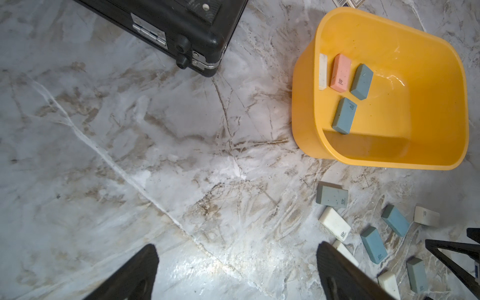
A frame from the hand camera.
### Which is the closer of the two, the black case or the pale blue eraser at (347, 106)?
black case

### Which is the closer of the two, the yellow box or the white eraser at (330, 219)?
white eraser

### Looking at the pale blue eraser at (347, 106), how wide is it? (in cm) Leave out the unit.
2.7

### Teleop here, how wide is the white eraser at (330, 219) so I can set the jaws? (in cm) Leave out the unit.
2.5

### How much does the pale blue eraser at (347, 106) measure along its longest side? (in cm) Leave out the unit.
4.7

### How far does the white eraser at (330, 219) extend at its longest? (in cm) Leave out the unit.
4.6

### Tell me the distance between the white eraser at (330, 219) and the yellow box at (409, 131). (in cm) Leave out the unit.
20.0

